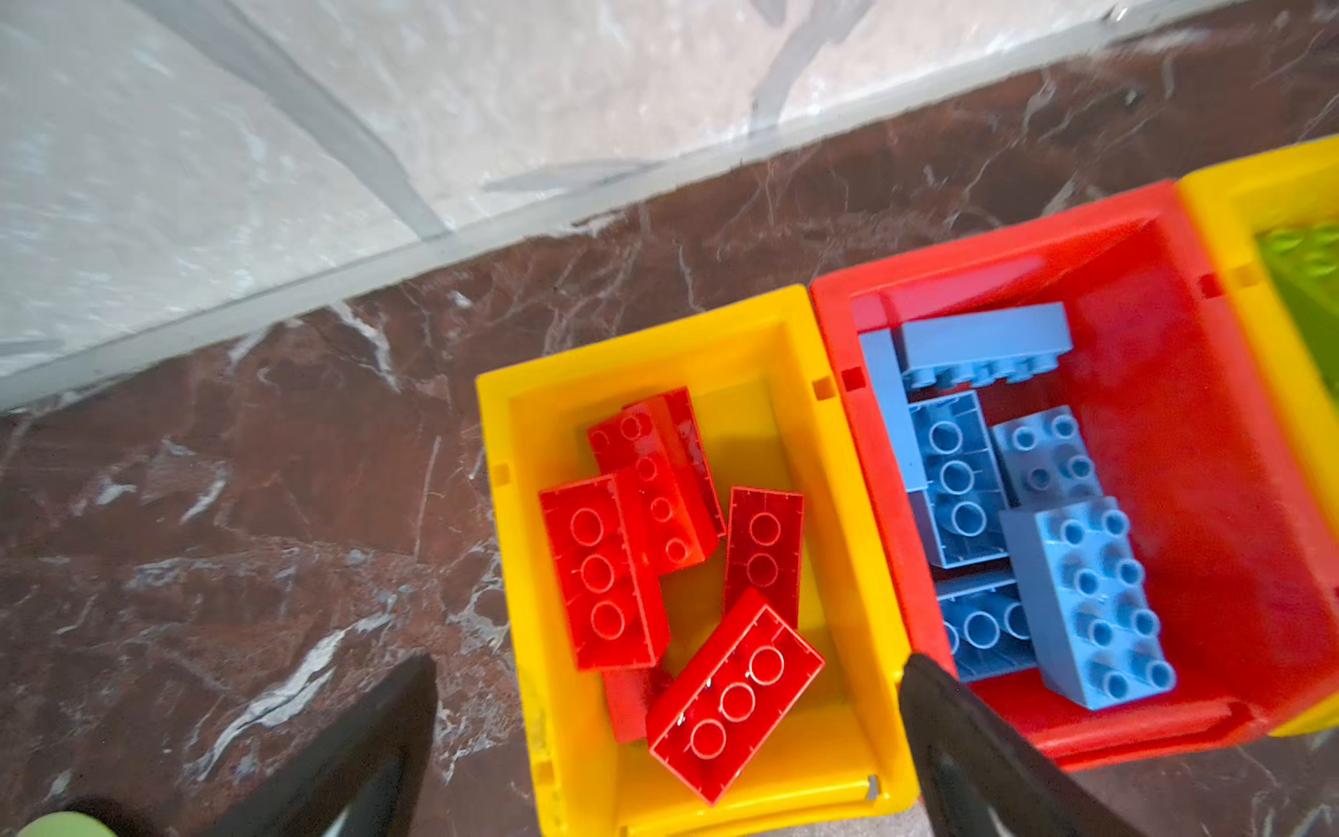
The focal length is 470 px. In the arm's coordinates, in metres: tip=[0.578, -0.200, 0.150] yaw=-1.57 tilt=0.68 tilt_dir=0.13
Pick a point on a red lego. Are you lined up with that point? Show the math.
Red lego: at (755, 667)
Where the gripper would land if lowered straight down: (696, 587)
Gap right in the image ≈ 0.023 m
Gap up in the image ≈ -0.021 m
Image right, in the arm's axes = (cos(yaw), sin(yaw)) = (cos(-1.57), sin(-1.57)) = (0.001, -1.000)
Image up, in the arm's axes = (-sin(yaw), cos(yaw)) = (1.000, 0.001)
Move = gap right * image right + gap up * image up = 0.023 * (0.001, -1.000) + (-0.021) * (1.000, 0.001) = (-0.021, -0.023) m
Target = tip + move = (0.578, -0.200) + (-0.021, -0.023) = (0.557, -0.223) m
Length of the move = sqrt((-0.021)^2 + (-0.023)^2) = 0.031 m
Lined up (within 0.02 m)? 0.031 >= 0.02, so no
